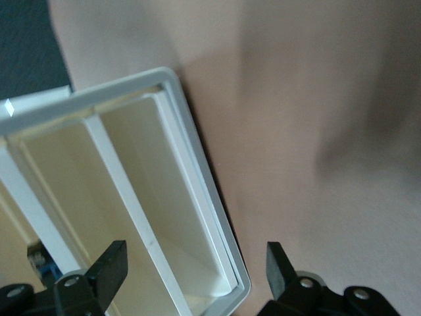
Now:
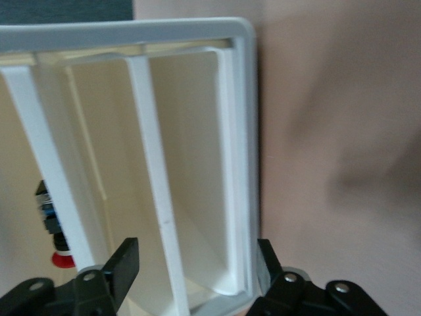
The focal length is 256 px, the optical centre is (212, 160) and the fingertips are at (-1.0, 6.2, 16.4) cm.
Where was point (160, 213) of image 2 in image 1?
[143, 237]
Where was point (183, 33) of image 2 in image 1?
[121, 89]
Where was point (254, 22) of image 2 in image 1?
[173, 67]
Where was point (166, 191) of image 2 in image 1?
[144, 216]
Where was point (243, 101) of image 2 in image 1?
[184, 127]
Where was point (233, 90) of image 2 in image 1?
[174, 121]
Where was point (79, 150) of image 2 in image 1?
[60, 206]
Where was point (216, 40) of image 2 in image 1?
[149, 87]
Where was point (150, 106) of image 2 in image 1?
[111, 151]
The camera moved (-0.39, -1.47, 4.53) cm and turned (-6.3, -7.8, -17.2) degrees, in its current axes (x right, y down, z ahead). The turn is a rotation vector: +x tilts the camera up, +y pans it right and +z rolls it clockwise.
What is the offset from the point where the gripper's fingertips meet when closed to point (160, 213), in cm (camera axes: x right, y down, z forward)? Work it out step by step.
In image 1: (143, 237)
Lens distortion: small
With the camera's turn undone = (143, 237) rotated by (6.3, 7.8, 17.2) degrees = (166, 188)
Disparity in y = 188 - 213 = -25 px
Pixels from centre = 188 - 160 = 28 px
Depth = (focal length · move down - pixels from centre · move ahead) / disparity = (256 · (-1.47) - 28 · 4.53) / (-25) = (-376.32 - 126.84) / (-25) = -503.16 / (-25) = 20.1 cm
Right of the camera = (x - centre x) · depth / focal length = (160 - 212) · 20.1 / 256 = -4.1 cm
Down from the camera = (y - centre y) · depth / focal length = (213 - 160) · 20.1 / 256 = 4.2 cm
Offset = (right, down, depth) - fingertips = (-4.1, 4.2, 20.1) - (-1.0, 6.2, 16.4) = (-3.1, -2.0, 3.7) cm
Between the fingers? no
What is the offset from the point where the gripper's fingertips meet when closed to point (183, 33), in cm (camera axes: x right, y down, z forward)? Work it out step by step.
In image 1: (121, 89)
Lens distortion: small
With the camera's turn undone = (121, 89) rotated by (6.3, 7.8, 17.2) degrees = (184, 42)
Disparity in y = 42 - 33 = 9 px, too small to triangulate
Depth by eye ≈ 17.3 cm
Right of the camera = (x - centre x) · depth / focal length = (183 - 212) · 17.3 / 256 = -2.0 cm
Down from the camera = (y - centre y) · depth / focal length = (33 - 160) · 17.3 / 256 = -8.6 cm
Offset = (right, down, depth) - fingertips = (-2.0, -8.6, 17.3) - (-1.0, 6.2, 16.4) = (-1.0, -14.8, 0.9) cm
Between the fingers? no
